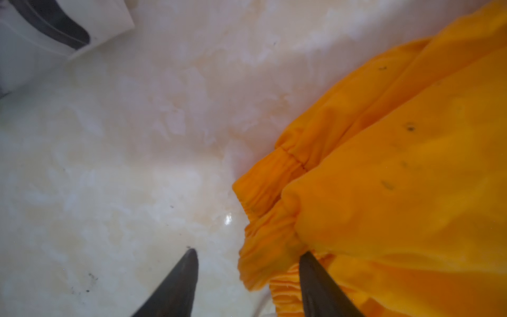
If you stood in front of the camera looking at it, would the folded white T-shirt at (104, 24) be on your right? Answer: yes
Which side of the image has the folded white T-shirt at (104, 24) in it, left or right? Answer: left
